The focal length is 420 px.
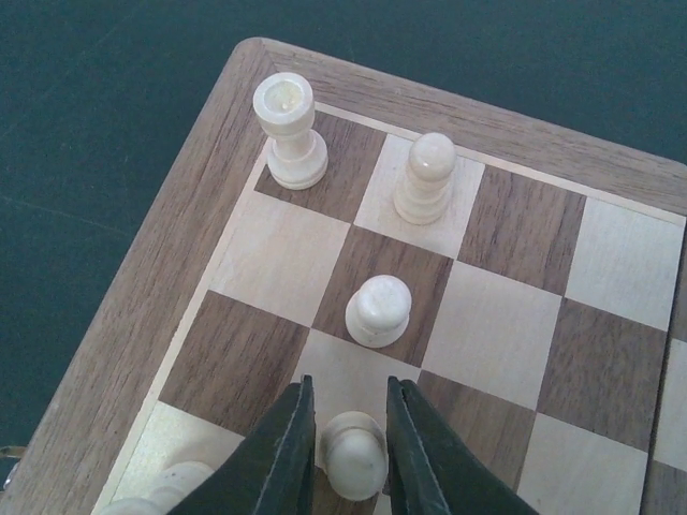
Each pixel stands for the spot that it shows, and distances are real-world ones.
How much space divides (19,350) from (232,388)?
80 mm

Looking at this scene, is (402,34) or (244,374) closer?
(244,374)

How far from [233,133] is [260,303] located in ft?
0.171

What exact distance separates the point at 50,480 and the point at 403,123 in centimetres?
13.1

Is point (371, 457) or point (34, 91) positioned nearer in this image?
point (371, 457)

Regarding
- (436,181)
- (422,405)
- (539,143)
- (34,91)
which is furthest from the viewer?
(34,91)

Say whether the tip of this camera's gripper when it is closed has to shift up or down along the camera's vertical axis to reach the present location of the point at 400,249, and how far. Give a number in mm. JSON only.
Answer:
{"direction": "up", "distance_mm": 36}

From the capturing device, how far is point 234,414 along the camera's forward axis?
0.104m

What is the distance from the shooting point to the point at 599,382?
10.4cm

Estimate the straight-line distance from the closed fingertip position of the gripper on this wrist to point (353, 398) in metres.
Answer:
0.009

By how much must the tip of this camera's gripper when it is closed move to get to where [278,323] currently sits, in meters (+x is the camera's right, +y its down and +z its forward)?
(-0.019, -0.016, 0.014)

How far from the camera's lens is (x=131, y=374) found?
107mm

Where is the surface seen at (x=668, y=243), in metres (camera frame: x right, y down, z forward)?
(0.090, -0.004, 0.114)

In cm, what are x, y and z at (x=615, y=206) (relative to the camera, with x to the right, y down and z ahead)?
(7.8, -1.5, 11.7)

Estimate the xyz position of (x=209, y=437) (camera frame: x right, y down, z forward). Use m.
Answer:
(-0.032, 0.044, 0.103)

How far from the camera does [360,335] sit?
0.105m

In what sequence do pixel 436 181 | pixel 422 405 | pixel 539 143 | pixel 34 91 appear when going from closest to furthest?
1. pixel 422 405
2. pixel 436 181
3. pixel 539 143
4. pixel 34 91

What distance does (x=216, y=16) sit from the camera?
0.167m

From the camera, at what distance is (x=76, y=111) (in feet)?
0.513

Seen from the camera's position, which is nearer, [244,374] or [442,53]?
[244,374]

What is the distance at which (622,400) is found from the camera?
0.103 metres

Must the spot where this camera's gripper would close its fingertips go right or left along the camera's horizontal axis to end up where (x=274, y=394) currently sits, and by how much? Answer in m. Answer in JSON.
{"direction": "left", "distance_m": 0.019}

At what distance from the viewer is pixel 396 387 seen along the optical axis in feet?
0.285

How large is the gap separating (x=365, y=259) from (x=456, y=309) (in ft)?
0.090

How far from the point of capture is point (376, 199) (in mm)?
119

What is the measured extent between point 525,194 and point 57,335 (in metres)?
0.150

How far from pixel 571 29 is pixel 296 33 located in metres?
0.108
